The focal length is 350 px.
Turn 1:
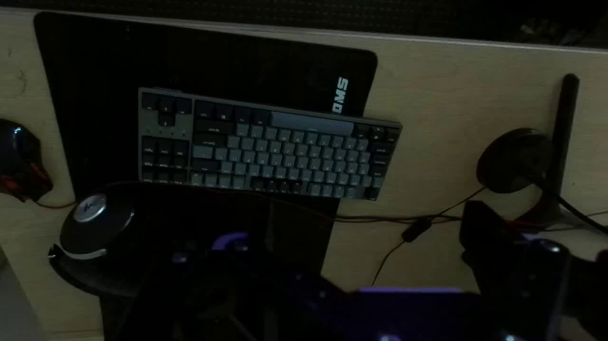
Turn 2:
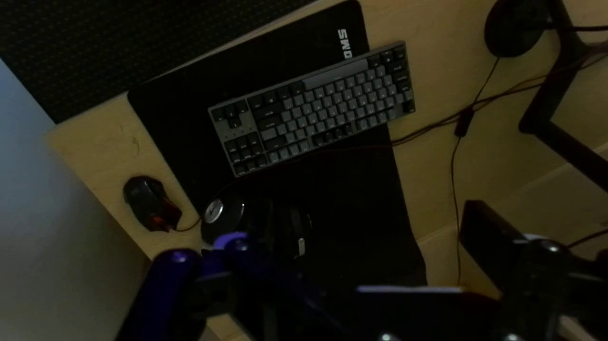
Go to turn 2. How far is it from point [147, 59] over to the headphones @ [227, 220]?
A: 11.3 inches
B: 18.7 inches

A

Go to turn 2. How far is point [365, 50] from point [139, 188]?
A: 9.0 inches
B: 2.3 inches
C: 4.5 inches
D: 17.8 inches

D

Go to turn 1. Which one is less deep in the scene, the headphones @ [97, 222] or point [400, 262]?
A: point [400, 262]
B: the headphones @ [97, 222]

B

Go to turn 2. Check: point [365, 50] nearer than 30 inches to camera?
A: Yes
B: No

A

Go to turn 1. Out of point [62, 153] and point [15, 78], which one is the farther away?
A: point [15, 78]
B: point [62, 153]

B

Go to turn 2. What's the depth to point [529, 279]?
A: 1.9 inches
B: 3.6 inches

B

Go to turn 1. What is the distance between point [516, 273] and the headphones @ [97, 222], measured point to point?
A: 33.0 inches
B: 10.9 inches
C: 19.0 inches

C

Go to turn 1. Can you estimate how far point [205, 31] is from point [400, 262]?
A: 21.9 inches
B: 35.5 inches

A

